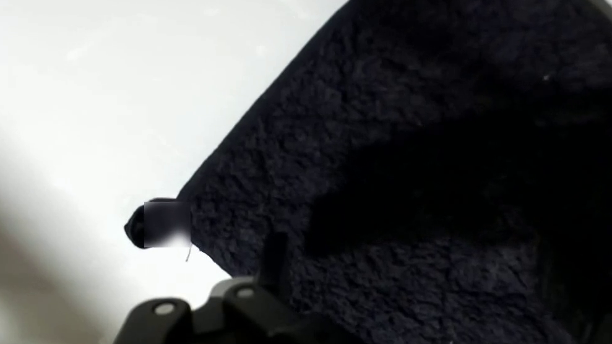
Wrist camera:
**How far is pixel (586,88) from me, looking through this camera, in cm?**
14.3 centimetres

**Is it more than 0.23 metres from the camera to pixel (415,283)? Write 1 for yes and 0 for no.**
0

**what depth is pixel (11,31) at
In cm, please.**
19.2 centimetres

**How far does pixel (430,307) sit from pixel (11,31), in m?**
0.201 metres

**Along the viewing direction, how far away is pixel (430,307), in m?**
0.174 metres

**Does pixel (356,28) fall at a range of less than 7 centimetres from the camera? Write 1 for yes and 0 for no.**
0

